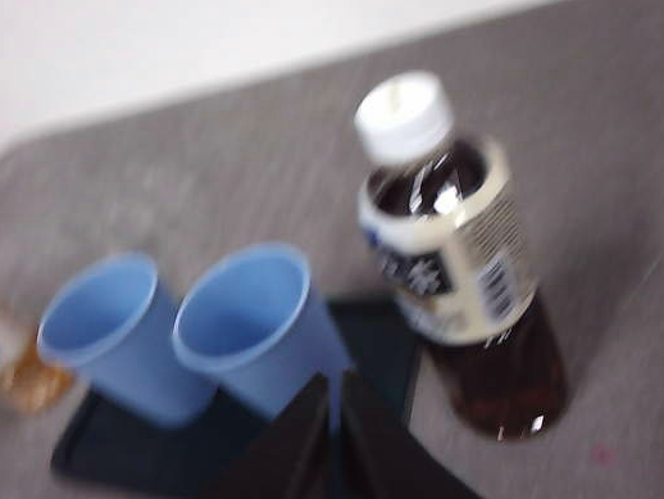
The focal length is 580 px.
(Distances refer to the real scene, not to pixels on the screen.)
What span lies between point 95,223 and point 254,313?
37.9 centimetres

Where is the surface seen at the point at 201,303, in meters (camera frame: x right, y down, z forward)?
(-0.075, 0.031, 0.335)

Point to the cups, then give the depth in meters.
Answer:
(248, 318), 0.359 meters

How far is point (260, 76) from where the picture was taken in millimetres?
776

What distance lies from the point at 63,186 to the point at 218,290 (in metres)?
0.522

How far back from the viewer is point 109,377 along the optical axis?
35.6 cm

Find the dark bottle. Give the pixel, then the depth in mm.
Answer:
[462, 261], 197 mm

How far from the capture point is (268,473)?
8.1 centimetres

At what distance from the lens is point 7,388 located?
17.17 inches

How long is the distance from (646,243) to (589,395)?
115 millimetres

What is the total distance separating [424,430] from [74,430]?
0.270 meters

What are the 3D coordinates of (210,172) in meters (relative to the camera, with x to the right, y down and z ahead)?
(-0.135, -0.086, 0.643)

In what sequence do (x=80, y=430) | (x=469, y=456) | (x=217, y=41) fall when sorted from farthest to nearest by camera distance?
(x=217, y=41)
(x=80, y=430)
(x=469, y=456)

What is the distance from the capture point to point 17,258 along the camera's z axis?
677mm

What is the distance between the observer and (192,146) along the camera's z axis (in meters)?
0.704

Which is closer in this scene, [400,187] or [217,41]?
[400,187]

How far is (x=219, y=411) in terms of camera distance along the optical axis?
1.310 ft

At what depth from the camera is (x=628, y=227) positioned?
38.0cm

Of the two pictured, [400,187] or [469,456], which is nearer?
[400,187]
